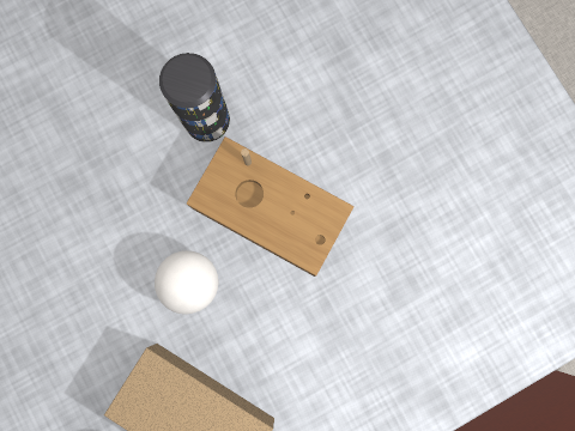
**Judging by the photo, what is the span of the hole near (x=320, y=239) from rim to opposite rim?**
11 millimeters

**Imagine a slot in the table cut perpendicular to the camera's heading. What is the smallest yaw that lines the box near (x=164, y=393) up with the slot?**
32°

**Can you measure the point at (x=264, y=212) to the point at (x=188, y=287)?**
109 millimeters

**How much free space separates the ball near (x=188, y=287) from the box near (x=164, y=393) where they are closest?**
43 millimeters

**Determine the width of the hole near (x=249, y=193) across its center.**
30 millimeters

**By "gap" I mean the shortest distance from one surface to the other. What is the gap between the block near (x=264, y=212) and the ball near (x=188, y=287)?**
38 millimeters

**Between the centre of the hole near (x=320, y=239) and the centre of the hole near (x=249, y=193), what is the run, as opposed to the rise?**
88 millimeters

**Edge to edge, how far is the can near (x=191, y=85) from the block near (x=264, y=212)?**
14 millimeters

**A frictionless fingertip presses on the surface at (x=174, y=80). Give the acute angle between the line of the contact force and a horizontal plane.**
90°

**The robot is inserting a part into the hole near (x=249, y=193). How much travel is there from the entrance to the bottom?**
12 millimeters

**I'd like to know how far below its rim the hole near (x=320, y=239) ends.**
6 millimeters

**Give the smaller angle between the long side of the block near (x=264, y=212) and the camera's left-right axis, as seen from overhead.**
29°

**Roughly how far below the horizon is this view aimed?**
83°

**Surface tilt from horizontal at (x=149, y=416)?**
0°

